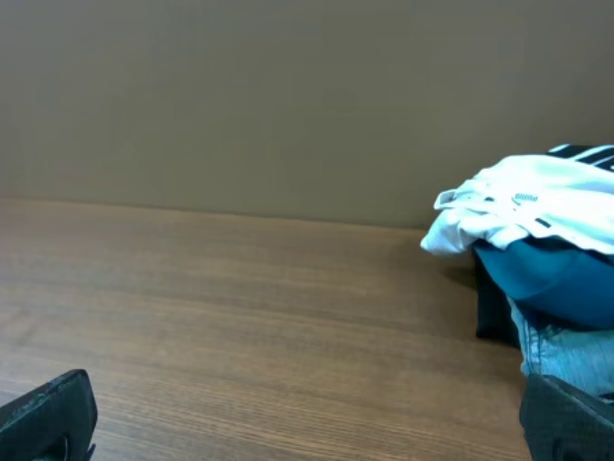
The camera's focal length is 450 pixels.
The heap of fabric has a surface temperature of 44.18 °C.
Q: What's the distance to the point at (554, 332) from the camera position? Tell me briefly.
A: About 332 mm.
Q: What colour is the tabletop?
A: Brown
Q: How far away does the point at (174, 47) sit from the point where this was shot? Answer in a sentence.
A: The camera is 585 mm from the point at (174, 47).
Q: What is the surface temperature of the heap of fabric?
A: 44.18 °C
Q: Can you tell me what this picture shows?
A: A heap of crumpled clothes or fabric sits at the right side of a wooden surface in front of a plain wall, with two dark gripper tips at the bottom corners.
Q: checking depth order, the white shirt at (596, 224) or the point at (435, 21) nearer the camera? Answer in a sentence.
A: The white shirt at (596, 224) is nearer.
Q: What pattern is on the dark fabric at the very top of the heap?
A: It has white stripes on a black background.
